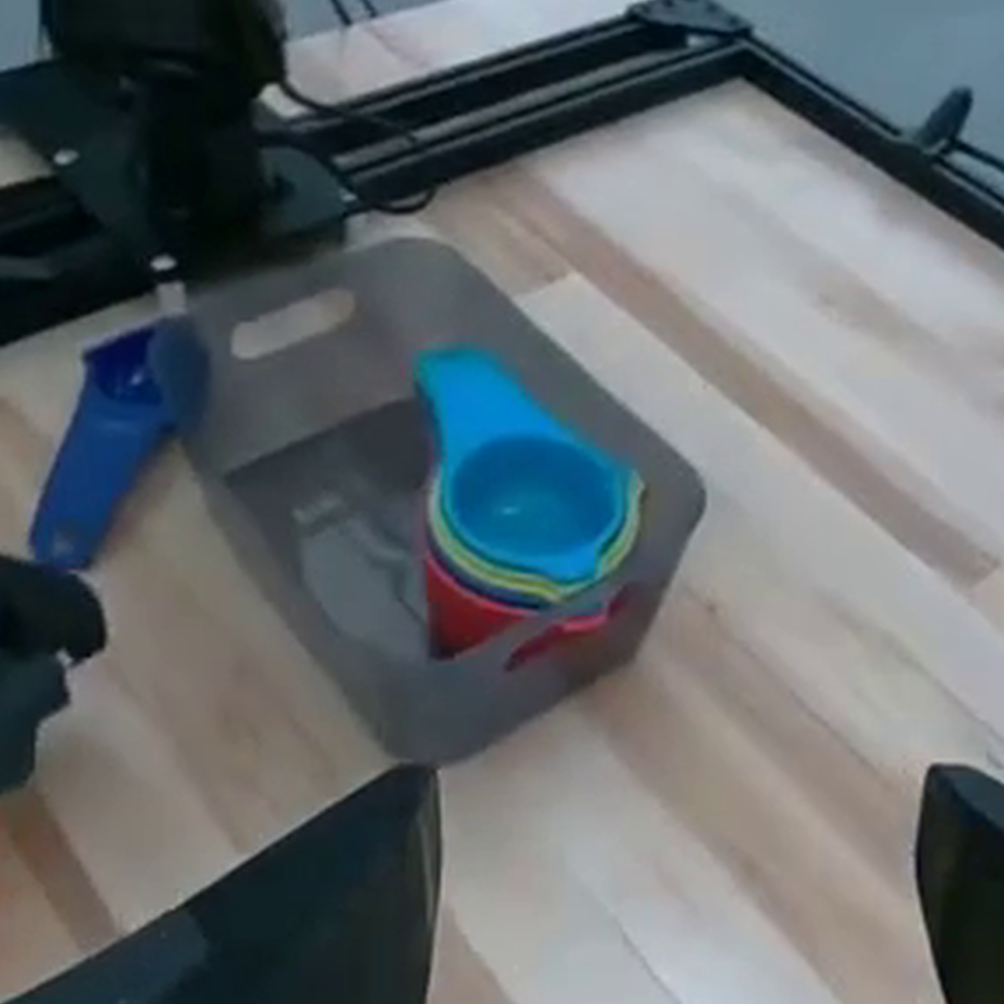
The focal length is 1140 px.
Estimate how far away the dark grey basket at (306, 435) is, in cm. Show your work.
Physical span ≈ 21.9 cm
Edges: (273, 271), (594, 677)
Span in the image = √((594 - 273)² + (677 - 271)²) = 518 px
Distance = focal length · physical span / span in the image = 1140 · 21.9 / 518 = 48.2 cm
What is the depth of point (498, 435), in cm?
43.6
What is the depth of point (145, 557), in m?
0.47
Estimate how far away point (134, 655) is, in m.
0.44
